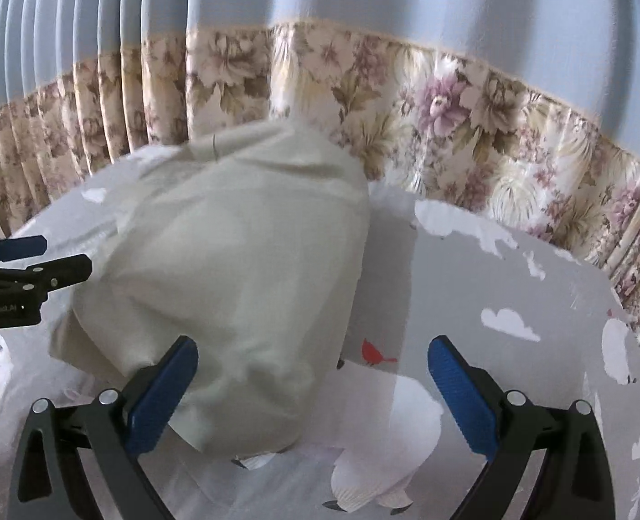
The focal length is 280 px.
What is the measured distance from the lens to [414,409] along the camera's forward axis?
0.172 m

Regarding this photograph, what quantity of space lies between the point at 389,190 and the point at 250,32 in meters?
0.407

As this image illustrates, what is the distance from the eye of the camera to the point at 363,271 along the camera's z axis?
0.901ft

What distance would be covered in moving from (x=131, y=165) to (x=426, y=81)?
0.546 metres

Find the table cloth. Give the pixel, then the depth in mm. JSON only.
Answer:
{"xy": [515, 356], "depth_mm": 207}

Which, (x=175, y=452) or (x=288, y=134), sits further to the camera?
(x=288, y=134)

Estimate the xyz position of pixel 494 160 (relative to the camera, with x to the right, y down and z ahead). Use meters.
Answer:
(0.346, -0.194, 0.452)

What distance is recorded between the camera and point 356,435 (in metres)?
0.156

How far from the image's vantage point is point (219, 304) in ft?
0.457

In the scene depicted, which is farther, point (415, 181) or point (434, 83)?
point (415, 181)

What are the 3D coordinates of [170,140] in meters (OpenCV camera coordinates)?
(-0.331, -0.268, 0.522)

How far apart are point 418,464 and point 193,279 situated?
18.2cm

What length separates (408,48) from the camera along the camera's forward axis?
0.362m

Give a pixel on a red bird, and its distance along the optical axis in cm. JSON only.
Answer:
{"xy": [376, 354], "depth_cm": 20.6}

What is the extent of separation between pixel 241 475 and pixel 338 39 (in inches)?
20.87

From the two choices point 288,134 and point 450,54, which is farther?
point 450,54

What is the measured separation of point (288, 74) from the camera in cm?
36.6

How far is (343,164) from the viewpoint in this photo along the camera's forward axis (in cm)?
24.9

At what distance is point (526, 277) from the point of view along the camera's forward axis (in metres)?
0.295
